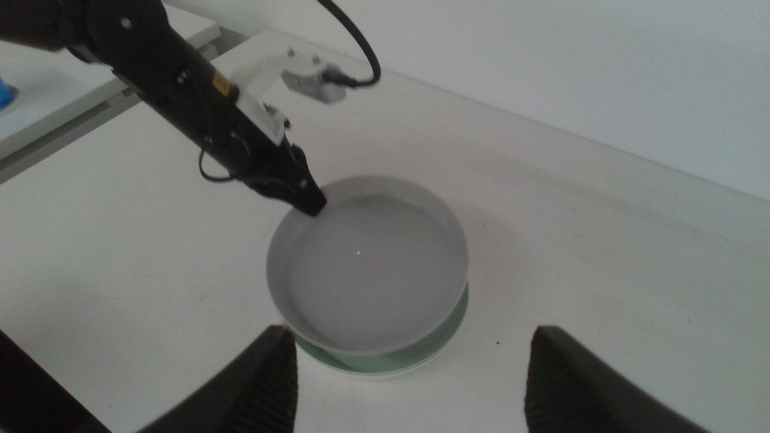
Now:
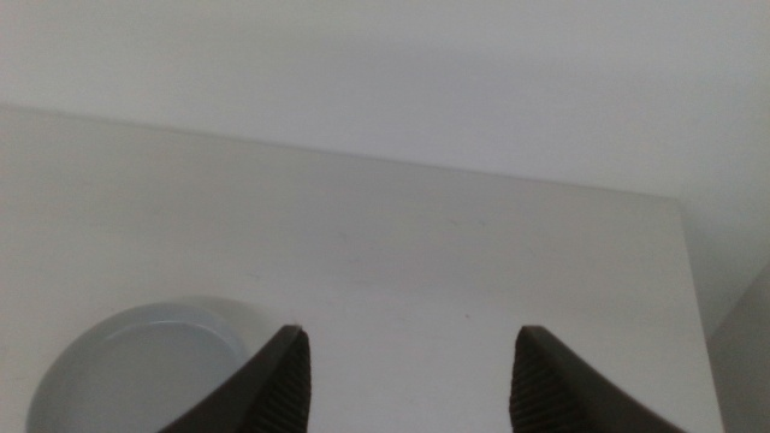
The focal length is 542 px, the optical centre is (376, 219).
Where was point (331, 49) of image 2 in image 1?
[619, 18]
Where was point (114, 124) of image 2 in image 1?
[382, 59]
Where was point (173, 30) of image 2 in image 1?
out of view
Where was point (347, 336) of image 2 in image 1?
[560, 292]
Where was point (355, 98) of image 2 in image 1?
[626, 72]
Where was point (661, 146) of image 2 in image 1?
out of view
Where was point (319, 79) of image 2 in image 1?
[594, 47]
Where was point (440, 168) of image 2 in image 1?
[695, 167]
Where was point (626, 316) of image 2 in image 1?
out of view
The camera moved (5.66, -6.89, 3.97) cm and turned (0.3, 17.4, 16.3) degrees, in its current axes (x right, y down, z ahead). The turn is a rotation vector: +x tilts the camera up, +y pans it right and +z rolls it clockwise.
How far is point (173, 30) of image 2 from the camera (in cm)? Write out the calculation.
Match in image 1: out of view, so can't triangulate
Estimated depth ≈ 62.7 cm
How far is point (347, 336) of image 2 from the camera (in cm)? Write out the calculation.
Match in image 1: (560, 292)
Lens distortion: small
Without the rotation = (560, 292) rotated by (-0.3, -17.4, -16.3) degrees = (403, 262)
Disparity in y = 262 - 336 = -74 px
Pixels from centre = 262 - 219 = 43 px
Depth = (focal length × move down - pixels from centre × move ahead) / disparity = (542 × (-6.89) - 43 × 3.97) / (-74) = (-3734.38 - 170.71) / (-74) = -3905.09 / (-74) = 52.8 cm
